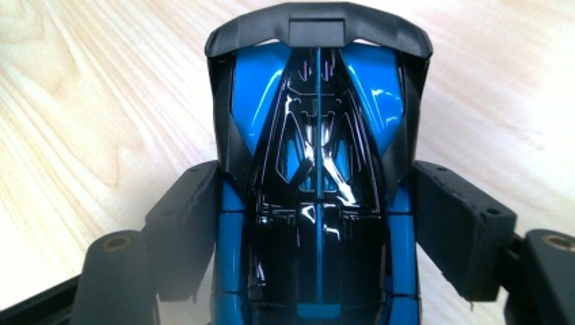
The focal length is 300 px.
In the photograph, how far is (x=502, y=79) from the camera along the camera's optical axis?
164 millimetres

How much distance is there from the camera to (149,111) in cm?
16.7

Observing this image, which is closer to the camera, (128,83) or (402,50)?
(402,50)

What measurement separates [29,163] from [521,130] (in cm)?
26.0

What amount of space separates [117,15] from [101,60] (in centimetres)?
4.0

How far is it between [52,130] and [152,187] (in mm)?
74

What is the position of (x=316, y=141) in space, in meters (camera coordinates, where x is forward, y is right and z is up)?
(0.080, 0.008, 0.006)

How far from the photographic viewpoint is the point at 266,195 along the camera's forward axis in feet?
0.26

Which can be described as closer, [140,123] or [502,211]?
[502,211]

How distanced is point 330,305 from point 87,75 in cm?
19.3

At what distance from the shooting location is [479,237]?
6.5cm

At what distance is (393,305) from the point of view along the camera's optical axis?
0.248 feet

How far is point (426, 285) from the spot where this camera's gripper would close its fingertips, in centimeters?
6.8

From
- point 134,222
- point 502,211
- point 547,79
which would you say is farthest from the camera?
point 547,79

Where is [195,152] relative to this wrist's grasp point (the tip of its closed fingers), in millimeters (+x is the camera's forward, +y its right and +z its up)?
(42, -57, 12)

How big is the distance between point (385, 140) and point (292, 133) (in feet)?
0.09

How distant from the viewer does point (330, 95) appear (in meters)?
0.08

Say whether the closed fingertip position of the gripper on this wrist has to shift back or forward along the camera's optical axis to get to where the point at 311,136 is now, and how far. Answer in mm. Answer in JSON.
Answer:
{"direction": "back", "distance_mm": 32}

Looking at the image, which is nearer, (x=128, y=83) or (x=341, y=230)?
(x=341, y=230)

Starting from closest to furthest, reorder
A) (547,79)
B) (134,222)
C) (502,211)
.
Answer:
(502,211) → (134,222) → (547,79)

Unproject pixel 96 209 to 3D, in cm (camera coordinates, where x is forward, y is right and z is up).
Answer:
(14.5, -9.4, -2.3)

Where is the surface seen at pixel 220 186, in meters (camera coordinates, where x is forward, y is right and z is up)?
(0.087, -0.020, -0.007)

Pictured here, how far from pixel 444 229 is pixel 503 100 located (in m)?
0.12

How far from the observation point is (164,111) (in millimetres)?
166

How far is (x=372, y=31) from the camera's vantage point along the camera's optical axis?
0.267 ft

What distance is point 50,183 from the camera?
15.2cm

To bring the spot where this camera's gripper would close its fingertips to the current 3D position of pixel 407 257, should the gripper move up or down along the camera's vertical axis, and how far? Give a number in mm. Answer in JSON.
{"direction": "down", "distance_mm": 19}
